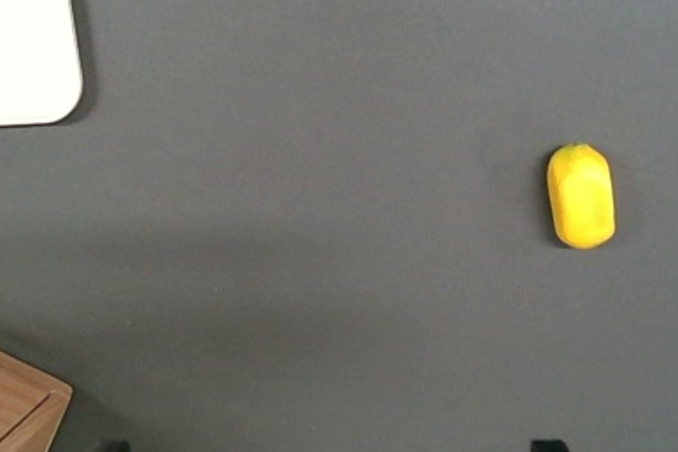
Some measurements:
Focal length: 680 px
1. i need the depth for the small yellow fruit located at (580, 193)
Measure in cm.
49.7 cm
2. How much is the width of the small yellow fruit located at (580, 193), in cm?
4.4 cm
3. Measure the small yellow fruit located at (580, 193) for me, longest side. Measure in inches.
3.1 in
